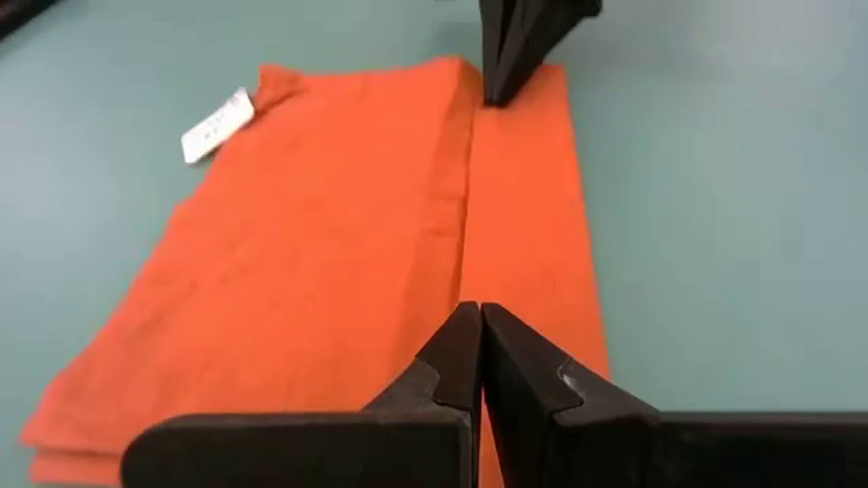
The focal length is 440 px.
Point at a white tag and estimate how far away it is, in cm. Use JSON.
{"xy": [214, 129], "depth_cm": 28.9}
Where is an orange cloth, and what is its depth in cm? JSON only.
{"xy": [315, 265], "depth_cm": 21.7}
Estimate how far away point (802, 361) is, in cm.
17.0
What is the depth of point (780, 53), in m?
0.269
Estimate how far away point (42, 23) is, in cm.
42.3
